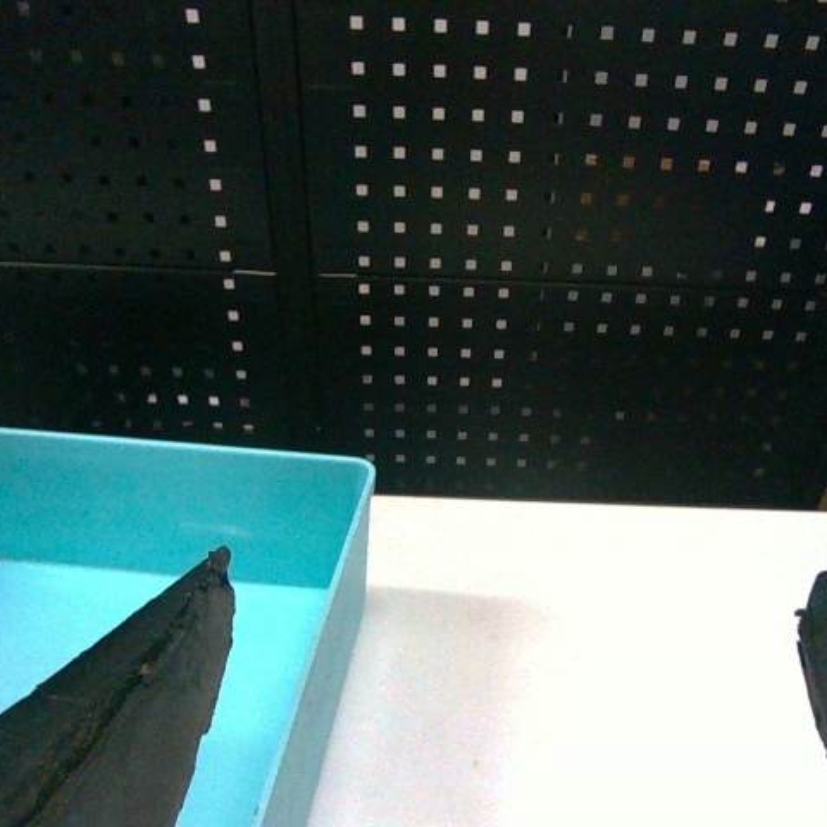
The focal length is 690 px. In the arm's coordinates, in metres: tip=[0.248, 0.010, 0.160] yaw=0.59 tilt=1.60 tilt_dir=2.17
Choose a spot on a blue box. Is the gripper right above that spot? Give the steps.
Blue box: pixel (4, 610)
Spot straight below the gripper: below the image
Error right in the image ≈ -0.289 m
Error up in the image ≈ 0.235 m
Image right, in the arm's axes = (cos(yaw), sin(yaw)) = (cos(0.59), sin(0.59)) = (0.831, 0.556)
Image up, in the arm's axes = (-sin(yaw), cos(yaw)) = (-0.556, 0.831)
Move = error right × image right + error up × image up = -0.289 × (0.831, 0.556) + 0.235 × (-0.556, 0.831) = (-0.371, 0.035) m
Goal = tip + move = (0.248, 0.010) + (-0.371, 0.035) = (-0.123, 0.045) m
Length of the move = √((-0.371)² + 0.035²) = 0.373 m
Lined up (within 0.02 m)? 0.373 ≥ 0.02, so no
